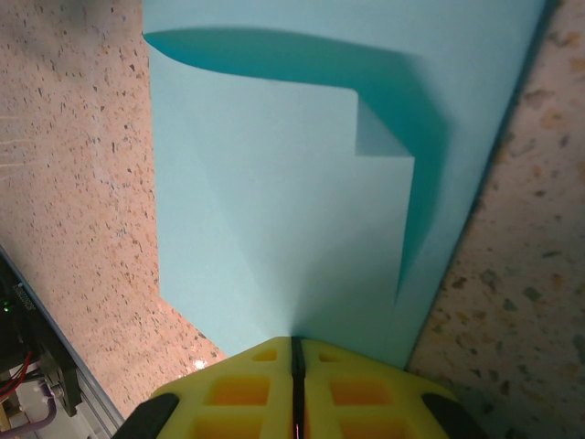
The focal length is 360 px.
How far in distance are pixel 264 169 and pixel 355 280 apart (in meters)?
0.032

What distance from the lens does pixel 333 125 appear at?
68mm

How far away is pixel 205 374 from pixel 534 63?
74 millimetres

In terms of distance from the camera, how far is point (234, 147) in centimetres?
8.8

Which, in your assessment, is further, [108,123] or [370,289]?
[108,123]

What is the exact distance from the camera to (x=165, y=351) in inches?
6.06

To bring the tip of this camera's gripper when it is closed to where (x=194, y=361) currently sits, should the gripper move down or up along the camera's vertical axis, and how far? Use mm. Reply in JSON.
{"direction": "down", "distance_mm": 19}

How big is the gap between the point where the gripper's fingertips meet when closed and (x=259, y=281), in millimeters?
22

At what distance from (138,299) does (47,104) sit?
103 millimetres

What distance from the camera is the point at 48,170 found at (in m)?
0.194

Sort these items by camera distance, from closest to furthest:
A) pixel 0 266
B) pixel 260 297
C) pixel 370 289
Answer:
pixel 370 289 → pixel 260 297 → pixel 0 266

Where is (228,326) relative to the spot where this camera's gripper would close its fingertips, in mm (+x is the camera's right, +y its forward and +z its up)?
(-22, 21, 2)

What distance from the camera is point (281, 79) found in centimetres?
7.3

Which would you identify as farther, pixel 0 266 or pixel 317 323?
pixel 0 266

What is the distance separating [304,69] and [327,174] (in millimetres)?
20

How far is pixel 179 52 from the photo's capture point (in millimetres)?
92

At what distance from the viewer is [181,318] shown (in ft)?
0.444

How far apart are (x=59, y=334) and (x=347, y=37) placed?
1.095ft

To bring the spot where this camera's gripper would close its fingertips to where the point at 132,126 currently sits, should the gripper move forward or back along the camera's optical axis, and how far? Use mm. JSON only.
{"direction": "forward", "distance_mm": 28}

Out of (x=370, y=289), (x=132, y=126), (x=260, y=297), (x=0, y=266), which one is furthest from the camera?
(x=0, y=266)

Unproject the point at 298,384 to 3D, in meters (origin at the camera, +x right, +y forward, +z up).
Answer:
(0.001, 0.075, -0.034)

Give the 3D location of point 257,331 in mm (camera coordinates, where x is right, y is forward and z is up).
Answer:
(-11, 103, -31)

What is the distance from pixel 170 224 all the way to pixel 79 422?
0.304 m

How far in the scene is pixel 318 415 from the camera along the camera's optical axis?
5.6 cm

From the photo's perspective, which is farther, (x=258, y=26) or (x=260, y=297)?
(x=260, y=297)

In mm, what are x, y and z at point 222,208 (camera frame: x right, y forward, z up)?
(-19, 98, 4)

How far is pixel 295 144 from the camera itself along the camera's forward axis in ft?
0.246
